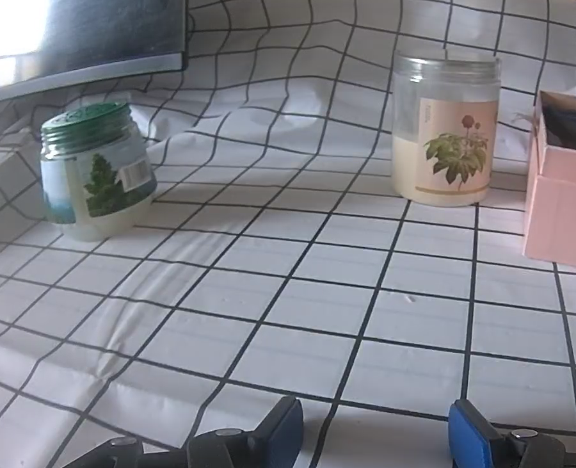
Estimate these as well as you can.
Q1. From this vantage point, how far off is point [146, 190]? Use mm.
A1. About 310 mm.

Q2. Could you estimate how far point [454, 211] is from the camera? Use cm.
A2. About 30.2 cm.

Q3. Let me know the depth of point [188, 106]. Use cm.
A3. About 47.2 cm.

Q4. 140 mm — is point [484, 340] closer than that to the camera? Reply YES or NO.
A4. NO.

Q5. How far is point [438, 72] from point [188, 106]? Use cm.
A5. About 28.0 cm.

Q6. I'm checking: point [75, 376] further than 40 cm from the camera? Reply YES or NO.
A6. NO.

